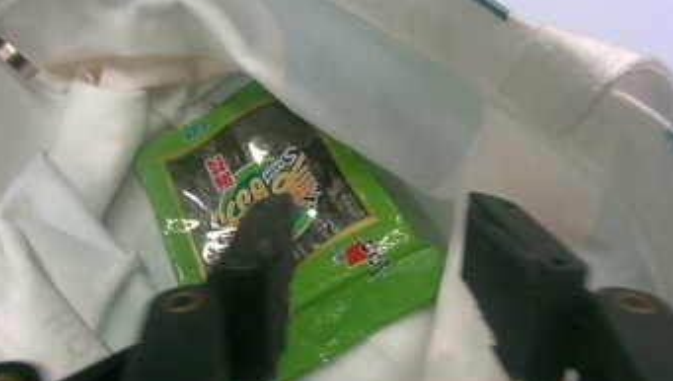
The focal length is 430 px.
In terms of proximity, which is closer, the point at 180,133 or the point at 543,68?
the point at 543,68

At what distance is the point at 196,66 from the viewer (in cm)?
24.0

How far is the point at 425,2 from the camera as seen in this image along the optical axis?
0.13 metres

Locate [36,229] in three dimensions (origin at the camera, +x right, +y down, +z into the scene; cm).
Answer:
(-13.6, 1.8, 19.5)

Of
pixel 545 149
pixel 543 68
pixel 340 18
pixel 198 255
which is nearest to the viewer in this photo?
pixel 543 68

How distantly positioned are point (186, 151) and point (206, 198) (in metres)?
0.03

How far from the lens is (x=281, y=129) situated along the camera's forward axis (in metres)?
0.23

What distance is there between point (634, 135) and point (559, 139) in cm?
2.0

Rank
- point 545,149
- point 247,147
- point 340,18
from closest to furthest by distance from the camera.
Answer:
point 545,149
point 340,18
point 247,147

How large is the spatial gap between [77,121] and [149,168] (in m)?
0.04

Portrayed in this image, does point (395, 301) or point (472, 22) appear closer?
point (472, 22)

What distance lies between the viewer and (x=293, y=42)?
19.9cm

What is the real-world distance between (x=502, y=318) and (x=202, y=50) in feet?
0.64

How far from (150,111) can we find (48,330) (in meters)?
0.13

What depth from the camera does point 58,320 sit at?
16.8 centimetres

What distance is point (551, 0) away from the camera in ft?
0.89

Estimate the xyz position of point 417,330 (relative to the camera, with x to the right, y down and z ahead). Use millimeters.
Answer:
(36, 63, 191)

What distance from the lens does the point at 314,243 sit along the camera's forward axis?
200 mm

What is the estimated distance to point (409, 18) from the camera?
136mm

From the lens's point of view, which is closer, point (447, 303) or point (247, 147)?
point (447, 303)

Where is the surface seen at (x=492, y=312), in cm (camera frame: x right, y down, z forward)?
(3.1, 2.4, 8.4)

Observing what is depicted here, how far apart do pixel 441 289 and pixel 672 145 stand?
0.10 metres

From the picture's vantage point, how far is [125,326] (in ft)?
0.64
